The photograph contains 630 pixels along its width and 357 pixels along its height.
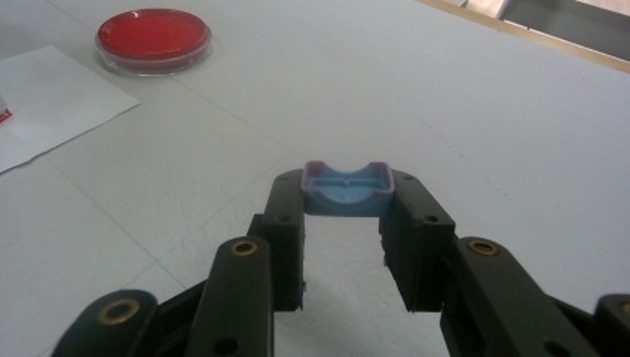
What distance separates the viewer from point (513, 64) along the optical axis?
0.296m

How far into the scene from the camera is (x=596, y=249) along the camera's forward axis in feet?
0.550

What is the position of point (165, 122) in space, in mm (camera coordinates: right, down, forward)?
(-90, -34, 196)

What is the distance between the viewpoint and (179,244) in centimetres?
14.4

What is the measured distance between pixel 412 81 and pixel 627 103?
0.187 metres

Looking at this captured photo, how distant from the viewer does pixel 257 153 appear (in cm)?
18.7

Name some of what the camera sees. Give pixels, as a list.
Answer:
- blue cap [346,191]

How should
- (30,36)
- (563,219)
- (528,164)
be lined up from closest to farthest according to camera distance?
(563,219) → (528,164) → (30,36)

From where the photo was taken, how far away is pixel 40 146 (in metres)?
0.173

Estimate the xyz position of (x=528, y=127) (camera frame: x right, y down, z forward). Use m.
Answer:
(0.156, -0.037, 0.234)

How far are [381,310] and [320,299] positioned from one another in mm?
26

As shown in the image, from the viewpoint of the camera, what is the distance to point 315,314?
0.130 metres

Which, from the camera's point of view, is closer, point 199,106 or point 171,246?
point 171,246

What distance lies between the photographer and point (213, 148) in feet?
0.611

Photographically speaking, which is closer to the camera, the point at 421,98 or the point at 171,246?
the point at 171,246

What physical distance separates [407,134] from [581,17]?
1.625 meters

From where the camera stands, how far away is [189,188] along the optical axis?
16.5 cm

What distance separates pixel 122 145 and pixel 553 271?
0.234 meters
